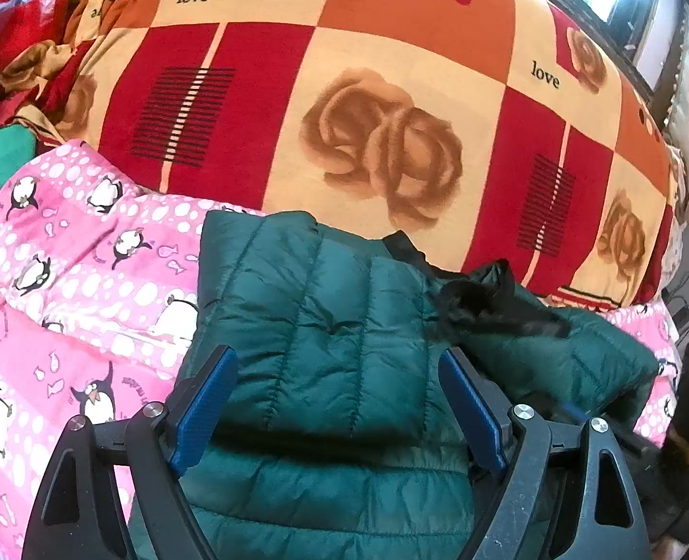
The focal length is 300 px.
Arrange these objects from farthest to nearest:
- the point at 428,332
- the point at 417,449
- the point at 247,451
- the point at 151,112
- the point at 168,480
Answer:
the point at 151,112, the point at 428,332, the point at 417,449, the point at 247,451, the point at 168,480

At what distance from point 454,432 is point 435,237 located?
24.8 cm

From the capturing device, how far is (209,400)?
8.2 centimetres

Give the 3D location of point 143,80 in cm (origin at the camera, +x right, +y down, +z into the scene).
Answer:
(-27.6, -27.5, 26.9)

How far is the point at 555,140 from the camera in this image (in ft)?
1.06

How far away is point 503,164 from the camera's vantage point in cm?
33.5

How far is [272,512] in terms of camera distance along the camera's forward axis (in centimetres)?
11.9

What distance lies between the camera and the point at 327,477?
0.468 feet

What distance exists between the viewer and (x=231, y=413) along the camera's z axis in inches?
5.42

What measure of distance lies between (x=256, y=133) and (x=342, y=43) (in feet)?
0.52

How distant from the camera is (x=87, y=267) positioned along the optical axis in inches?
7.83

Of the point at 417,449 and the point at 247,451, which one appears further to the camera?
the point at 417,449

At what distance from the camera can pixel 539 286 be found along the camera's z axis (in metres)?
0.39

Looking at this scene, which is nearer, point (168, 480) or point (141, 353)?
point (168, 480)

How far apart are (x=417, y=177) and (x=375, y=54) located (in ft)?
0.55

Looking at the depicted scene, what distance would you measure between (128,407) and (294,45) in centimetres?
40.8

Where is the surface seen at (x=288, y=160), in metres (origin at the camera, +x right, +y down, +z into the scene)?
(-0.065, -0.138, 0.319)
